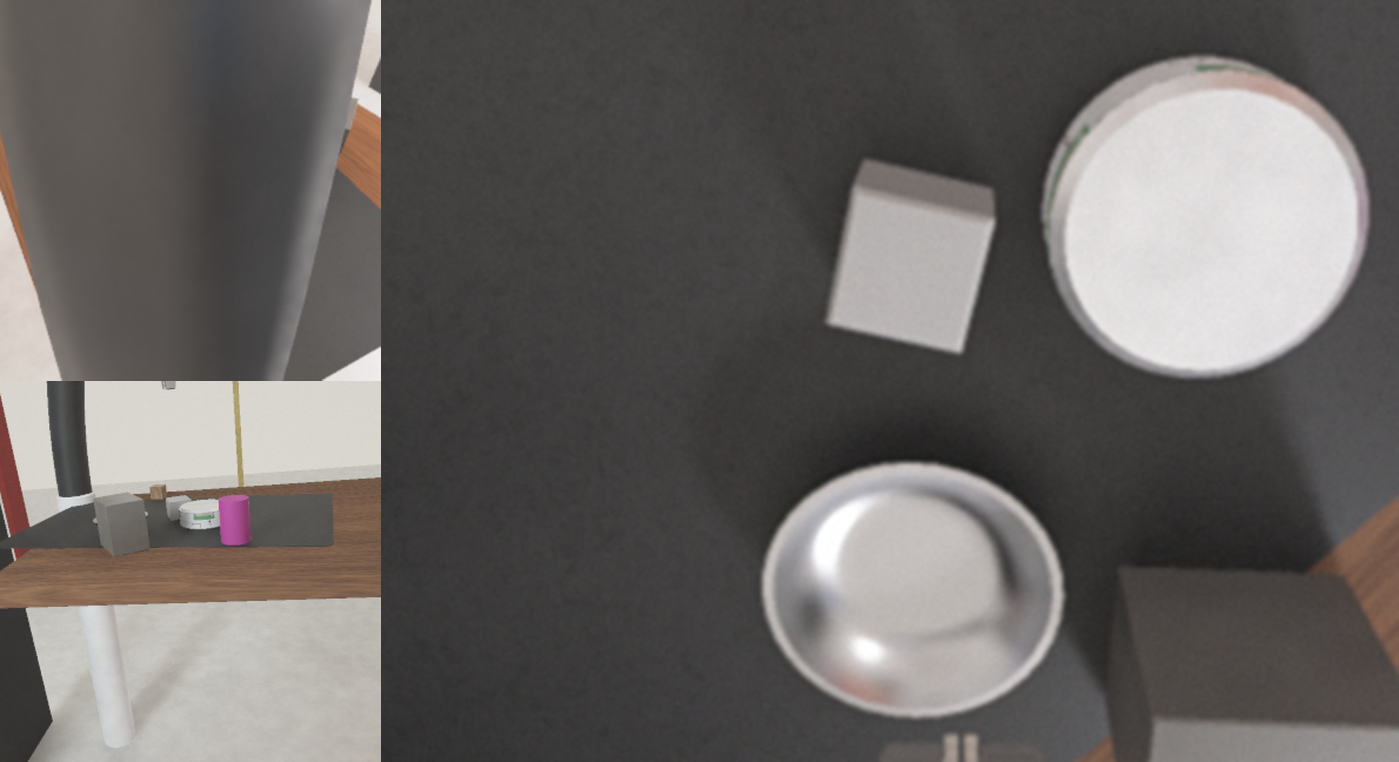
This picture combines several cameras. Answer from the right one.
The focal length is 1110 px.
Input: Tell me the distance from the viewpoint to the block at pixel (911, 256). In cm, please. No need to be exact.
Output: About 30 cm.
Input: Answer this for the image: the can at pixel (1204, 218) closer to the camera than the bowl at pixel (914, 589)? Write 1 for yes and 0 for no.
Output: 1
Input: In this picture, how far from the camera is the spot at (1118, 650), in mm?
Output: About 365 mm.
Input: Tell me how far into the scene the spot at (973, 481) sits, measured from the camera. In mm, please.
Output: About 338 mm.
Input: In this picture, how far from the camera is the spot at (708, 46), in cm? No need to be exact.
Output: About 31 cm.
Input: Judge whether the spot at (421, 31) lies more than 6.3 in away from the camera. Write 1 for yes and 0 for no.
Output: 1
